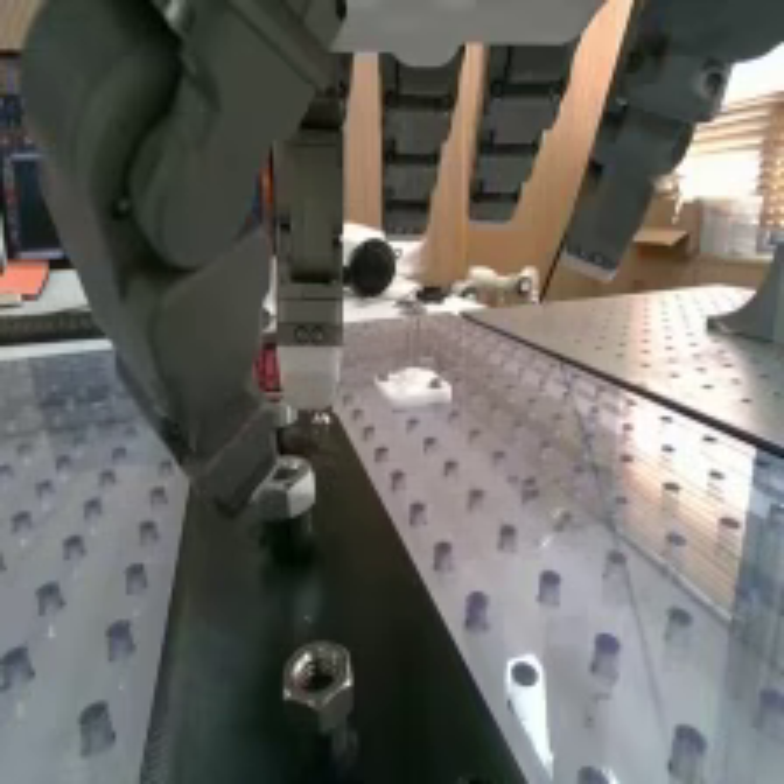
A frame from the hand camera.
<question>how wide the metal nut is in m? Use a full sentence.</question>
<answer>The metal nut is approximately 0.012m in width.</answer>
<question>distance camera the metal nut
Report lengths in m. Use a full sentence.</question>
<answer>The camera depth at the metal nut is 0.094m.</answer>
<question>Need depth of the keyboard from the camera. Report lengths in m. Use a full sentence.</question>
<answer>The distance from the camera to the keyboard is 0.854m.</answer>
